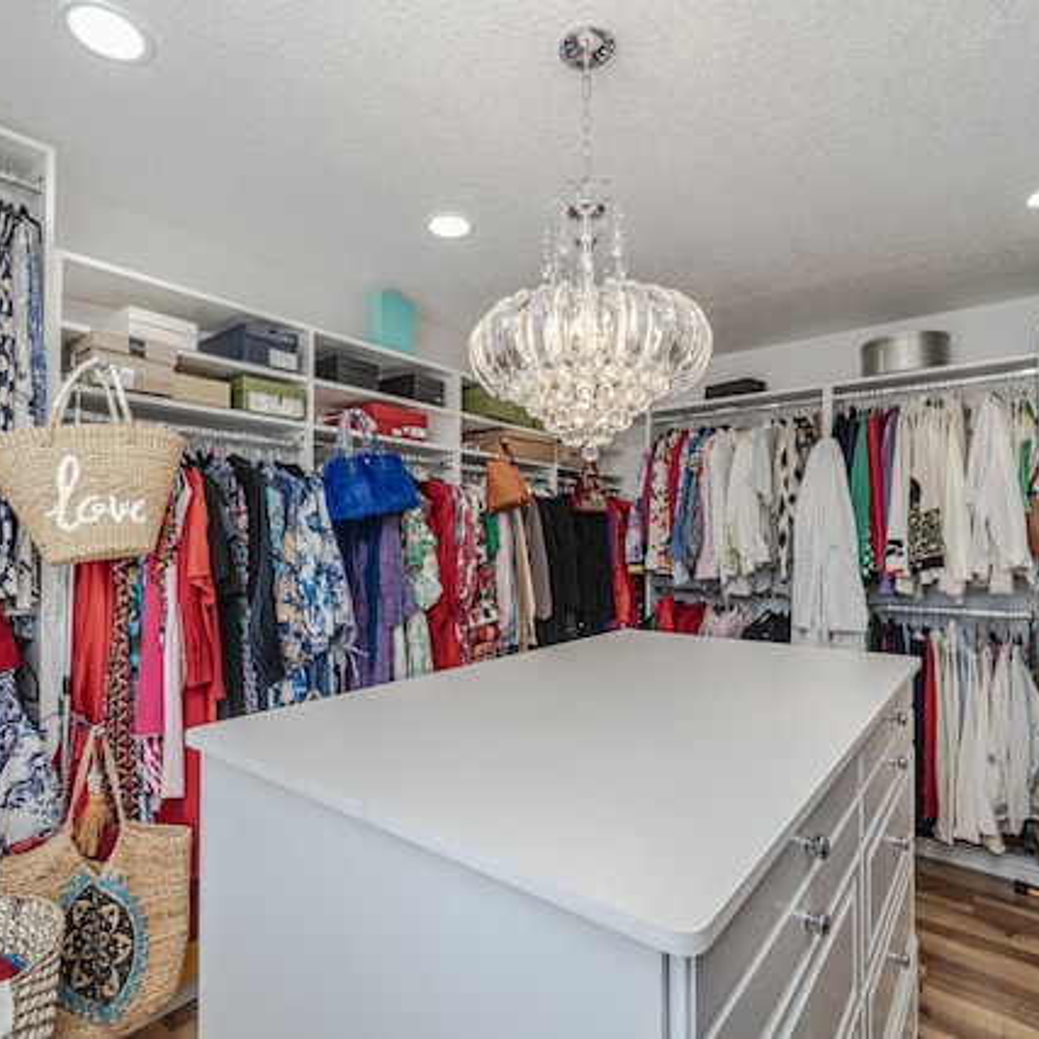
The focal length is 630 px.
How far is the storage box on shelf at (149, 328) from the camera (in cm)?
196.7
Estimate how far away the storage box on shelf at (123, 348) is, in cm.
186.7
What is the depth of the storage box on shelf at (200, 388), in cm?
202.7
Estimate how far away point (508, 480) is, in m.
2.881
